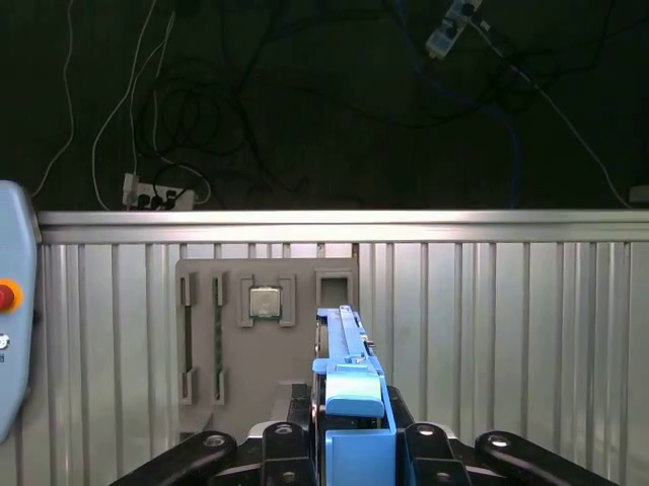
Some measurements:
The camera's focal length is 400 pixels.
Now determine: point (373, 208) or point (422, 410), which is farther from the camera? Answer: point (373, 208)
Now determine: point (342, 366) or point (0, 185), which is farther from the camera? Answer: point (0, 185)
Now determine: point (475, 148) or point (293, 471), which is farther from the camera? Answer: point (475, 148)
